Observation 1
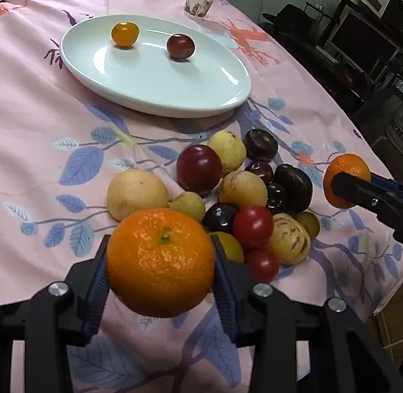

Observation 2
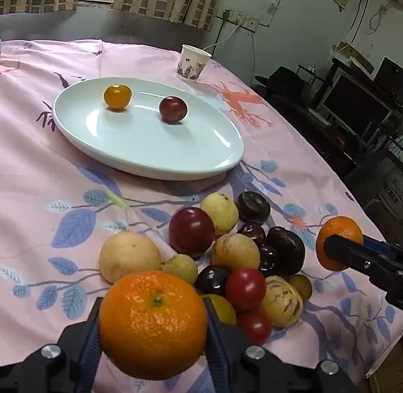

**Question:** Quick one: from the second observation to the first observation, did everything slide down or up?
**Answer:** Up.

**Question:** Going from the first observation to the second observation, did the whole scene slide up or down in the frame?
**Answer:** Down.

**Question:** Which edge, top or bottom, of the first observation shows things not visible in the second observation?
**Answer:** Bottom.

